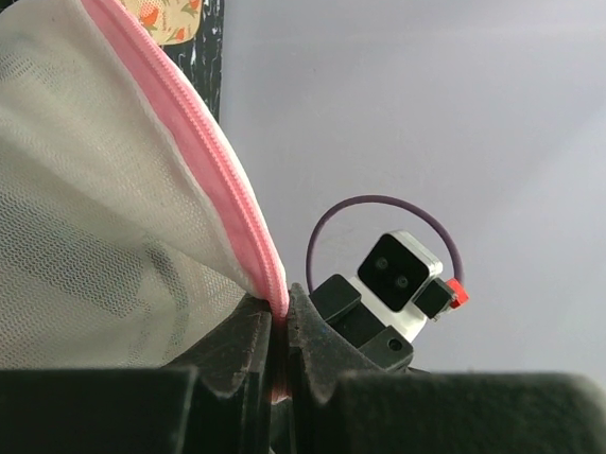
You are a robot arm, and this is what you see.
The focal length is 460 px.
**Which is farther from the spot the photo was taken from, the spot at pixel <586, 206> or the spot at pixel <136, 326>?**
The spot at pixel <586, 206>.

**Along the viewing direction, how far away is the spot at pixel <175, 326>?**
~15.6 cm.

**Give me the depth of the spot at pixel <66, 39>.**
~14.1 cm.

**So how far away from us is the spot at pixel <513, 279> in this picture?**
~73.6 cm.

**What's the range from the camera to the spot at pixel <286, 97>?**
~81.5 cm.

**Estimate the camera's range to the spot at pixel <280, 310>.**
~11.7 cm.

